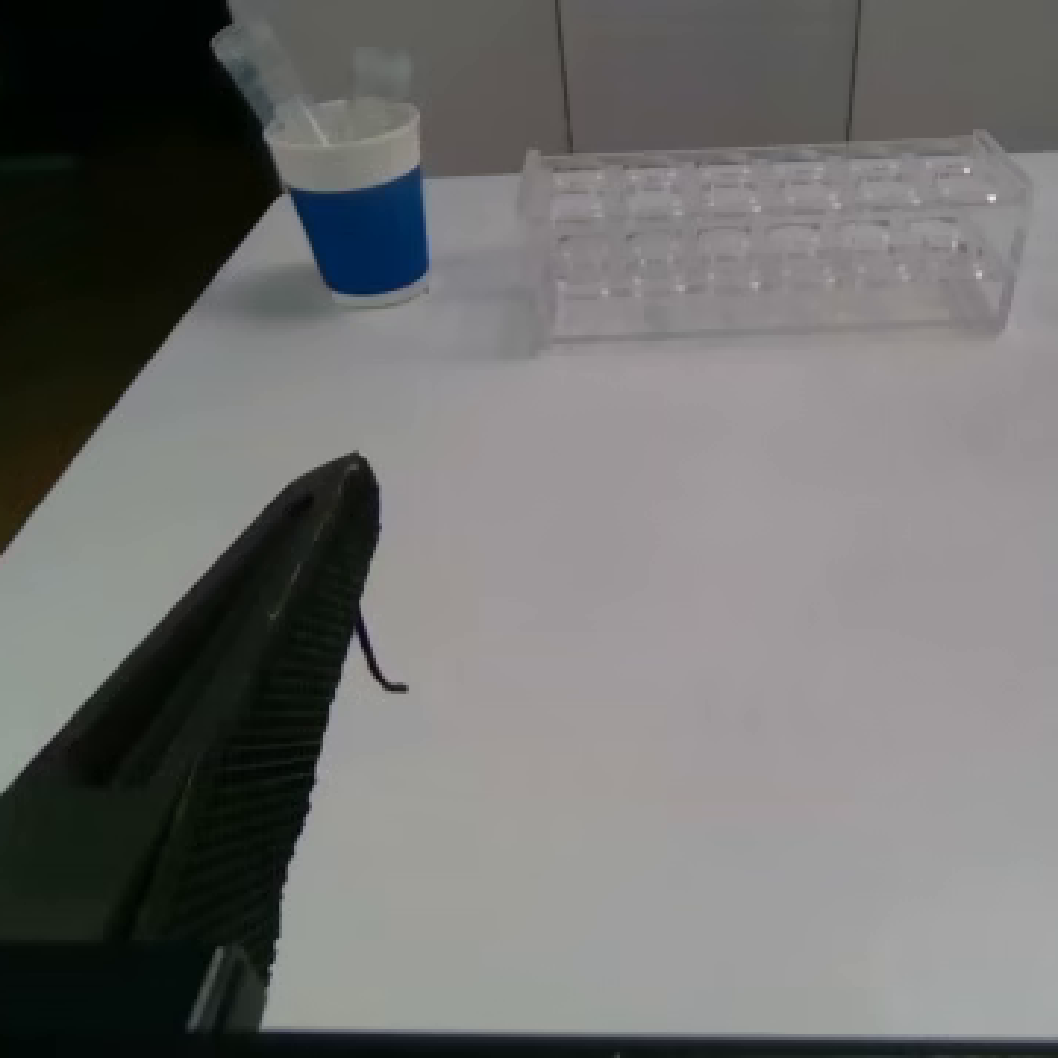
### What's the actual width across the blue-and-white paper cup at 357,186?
About 2.6 inches.

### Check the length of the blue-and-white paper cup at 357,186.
About 4.2 inches.

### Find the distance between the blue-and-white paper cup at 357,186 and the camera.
About 18.6 inches.

